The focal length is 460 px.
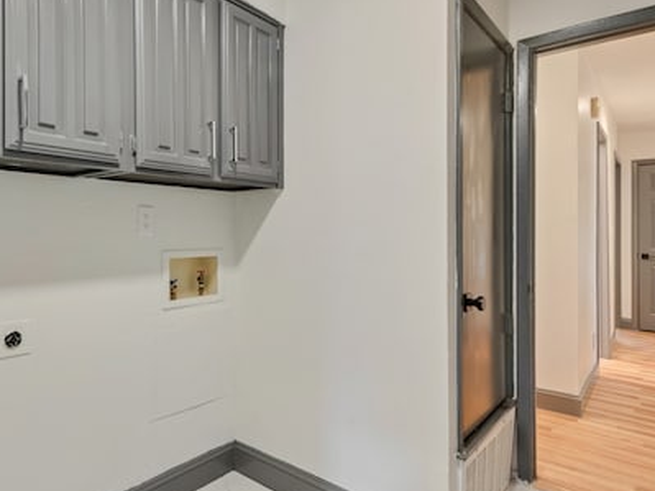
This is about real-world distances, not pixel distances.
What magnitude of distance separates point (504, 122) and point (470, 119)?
55 centimetres

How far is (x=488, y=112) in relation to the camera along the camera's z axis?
7.19 feet

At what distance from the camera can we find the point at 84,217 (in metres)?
1.75

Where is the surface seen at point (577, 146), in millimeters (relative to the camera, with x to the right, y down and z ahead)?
(1710, -687, 3363)

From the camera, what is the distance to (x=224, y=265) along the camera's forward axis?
7.72ft

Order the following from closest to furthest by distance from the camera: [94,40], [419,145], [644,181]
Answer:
[94,40]
[419,145]
[644,181]

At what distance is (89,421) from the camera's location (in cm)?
177

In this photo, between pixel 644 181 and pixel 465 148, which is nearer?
pixel 465 148

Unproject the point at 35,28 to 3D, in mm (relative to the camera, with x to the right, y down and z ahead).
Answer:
(-866, -642, 1290)

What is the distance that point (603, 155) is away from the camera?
4955mm

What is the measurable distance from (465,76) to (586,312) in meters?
2.63

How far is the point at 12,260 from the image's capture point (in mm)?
1532

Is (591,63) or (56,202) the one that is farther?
(591,63)

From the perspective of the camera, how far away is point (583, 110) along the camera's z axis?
11.8 feet

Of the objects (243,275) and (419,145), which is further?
(243,275)

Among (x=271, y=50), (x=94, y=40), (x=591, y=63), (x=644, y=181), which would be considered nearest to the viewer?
(x=94, y=40)

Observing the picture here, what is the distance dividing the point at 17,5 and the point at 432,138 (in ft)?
4.64

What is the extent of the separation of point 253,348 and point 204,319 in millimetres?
302

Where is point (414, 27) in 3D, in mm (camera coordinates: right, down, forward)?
(328, -843, 1806)

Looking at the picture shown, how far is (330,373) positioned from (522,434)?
1.13 metres

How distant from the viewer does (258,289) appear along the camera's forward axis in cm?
233

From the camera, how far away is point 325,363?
209 cm

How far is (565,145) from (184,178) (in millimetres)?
2754
